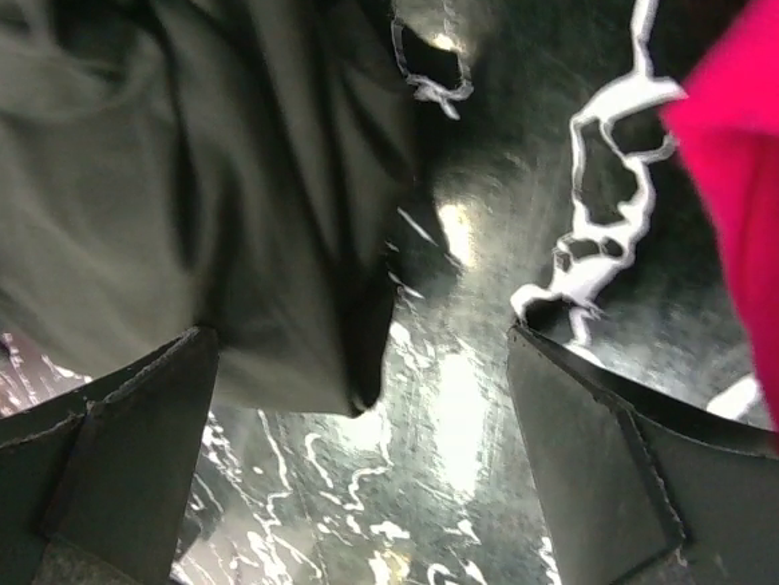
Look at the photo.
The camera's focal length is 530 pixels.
gripper advance to level with the shirt at (158, 157):
1.9 cm
side offset the shirt at (158, 157):
Left: 4.7 cm
